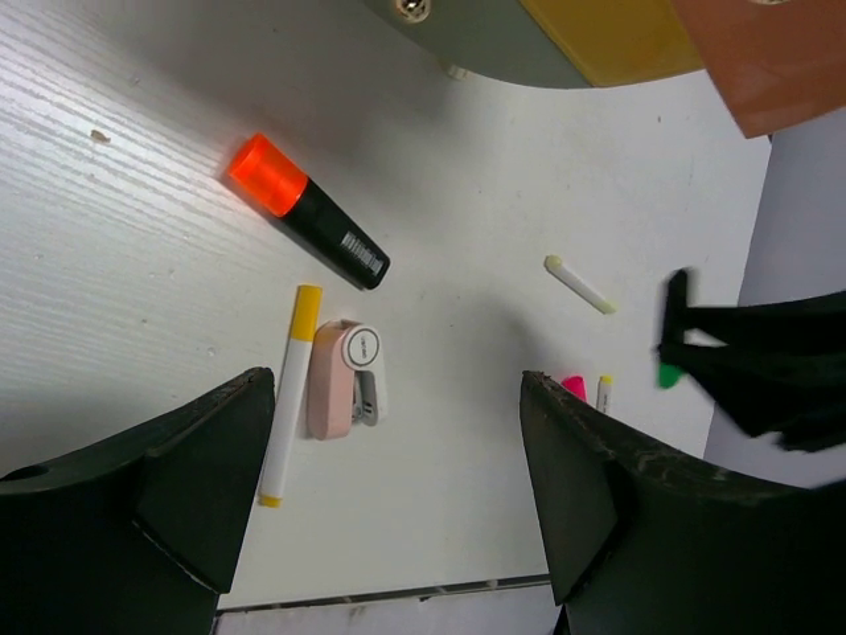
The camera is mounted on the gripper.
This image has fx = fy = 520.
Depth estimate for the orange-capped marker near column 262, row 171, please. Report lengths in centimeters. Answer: Its depth is about 25 cm.
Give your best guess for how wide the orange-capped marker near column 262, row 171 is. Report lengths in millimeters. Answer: 24 mm, roughly.
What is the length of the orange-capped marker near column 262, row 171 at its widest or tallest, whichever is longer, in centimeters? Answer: Best guess, 10 cm.
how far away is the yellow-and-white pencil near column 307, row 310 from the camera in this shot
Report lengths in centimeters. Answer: The depth is 28 cm.
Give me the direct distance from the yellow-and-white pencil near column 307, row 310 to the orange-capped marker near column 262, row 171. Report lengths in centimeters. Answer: Looks like 8 cm.
